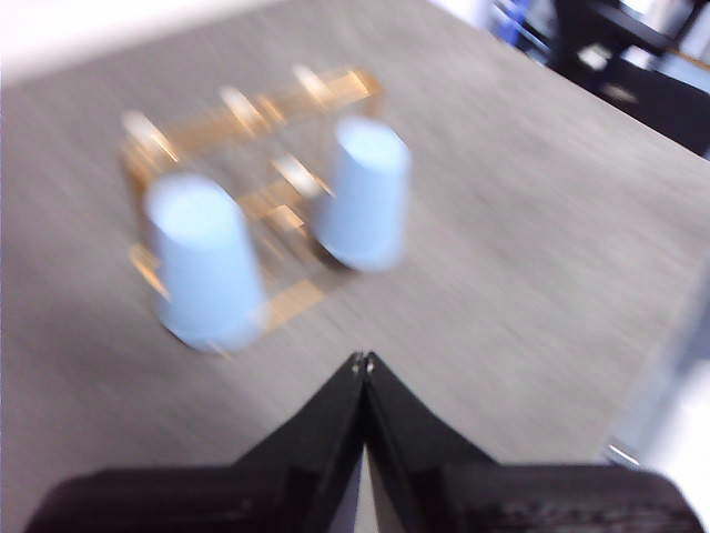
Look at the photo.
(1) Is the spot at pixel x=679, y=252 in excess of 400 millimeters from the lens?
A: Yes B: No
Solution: A
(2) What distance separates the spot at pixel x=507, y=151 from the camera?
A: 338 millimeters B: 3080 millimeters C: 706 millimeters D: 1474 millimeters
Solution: C
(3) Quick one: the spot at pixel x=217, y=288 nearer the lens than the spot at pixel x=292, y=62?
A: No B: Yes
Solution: B
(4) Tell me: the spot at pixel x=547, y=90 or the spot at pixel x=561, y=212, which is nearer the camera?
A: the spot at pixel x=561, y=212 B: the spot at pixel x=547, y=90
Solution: A
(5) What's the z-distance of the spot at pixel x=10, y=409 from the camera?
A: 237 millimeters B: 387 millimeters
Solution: B
